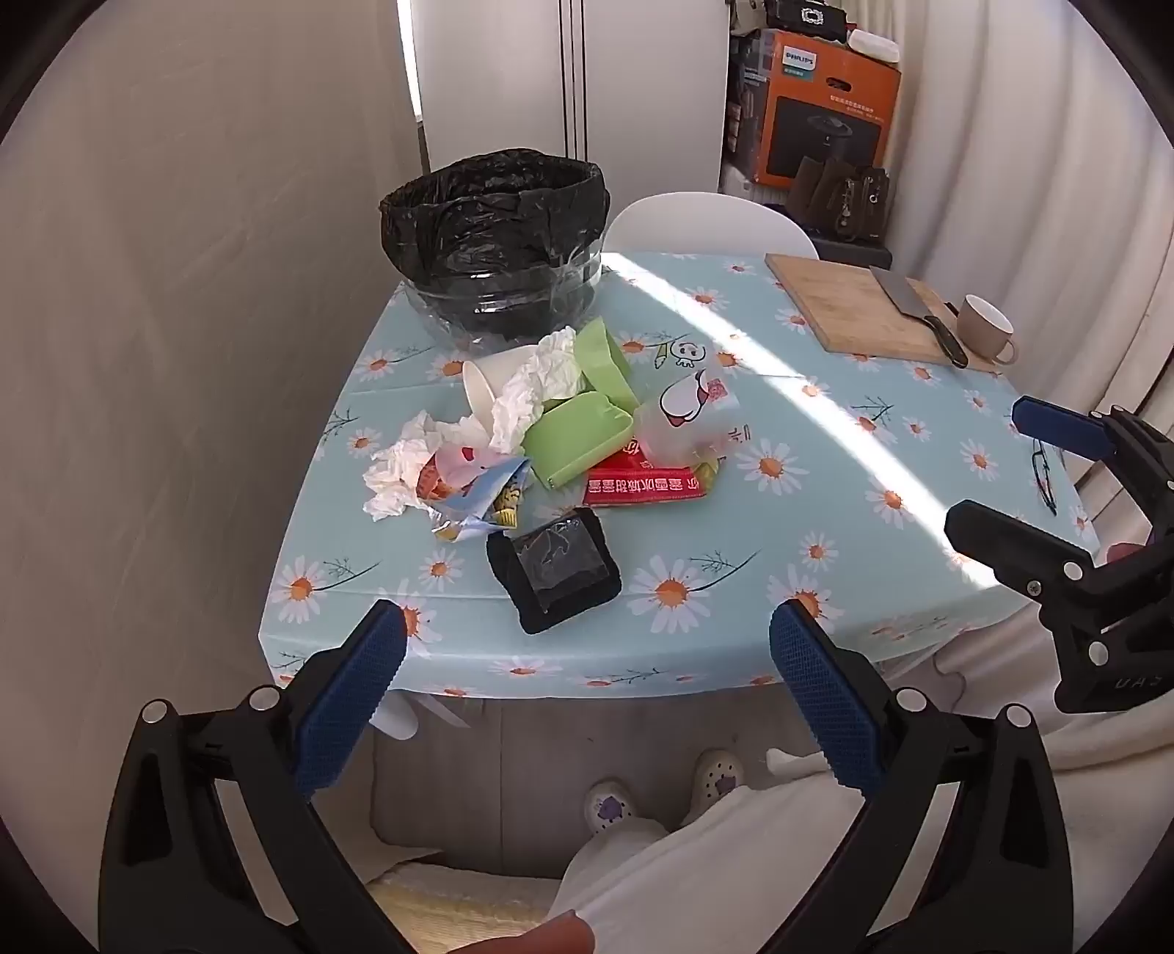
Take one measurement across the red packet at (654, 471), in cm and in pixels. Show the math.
Actual size ≈ 10.6 cm
Edge pixels: (585, 476), (715, 467)
Apparent size = √((715 - 585)² + (476 - 467)²) = 130 px
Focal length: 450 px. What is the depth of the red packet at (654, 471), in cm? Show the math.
Depth = focal length · actual size / apparent size = 450 · 10.6 / 130 = 36.7 cm
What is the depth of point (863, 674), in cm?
7.3
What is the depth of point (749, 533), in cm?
34.9
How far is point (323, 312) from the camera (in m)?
0.732
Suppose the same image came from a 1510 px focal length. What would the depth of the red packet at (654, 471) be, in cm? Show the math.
Depth = focal length · actual size / apparent size = 1510 · 10.6 / 130 = 123.1 cm
